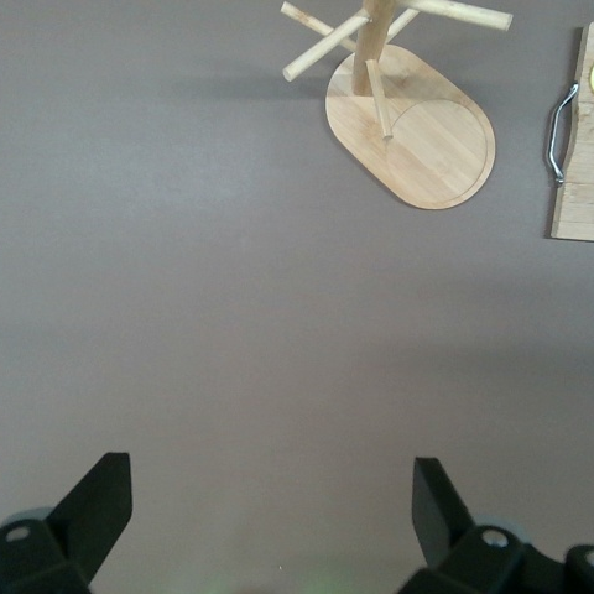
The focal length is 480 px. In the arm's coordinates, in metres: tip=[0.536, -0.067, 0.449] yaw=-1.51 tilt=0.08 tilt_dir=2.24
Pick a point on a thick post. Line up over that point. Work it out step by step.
Thick post: pixel (371, 36)
Where the gripper would land: (317, 304)
Gap right in the picture: about 0.056 m
Gap up in the picture: about 0.245 m
Picture right, in the arm's axes = (cos(yaw), sin(yaw)) = (cos(-1.51), sin(-1.51)) = (0.061, -0.998)
Picture up, in the arm's axes = (-sin(yaw), cos(yaw)) = (0.998, 0.061)
Move = gap right * picture right + gap up * picture up = 0.056 * (0.061, -0.998) + 0.245 * (0.998, 0.061) = (0.248, -0.041) m
Goal = tip + move = (0.536, -0.067) + (0.248, -0.041) = (0.784, -0.108) m
Length of the move = sqrt(0.248^2 + (-0.041)^2) = 0.251 m
Lined up before moving (within 0.02 m)? 0.251 >= 0.02, so no
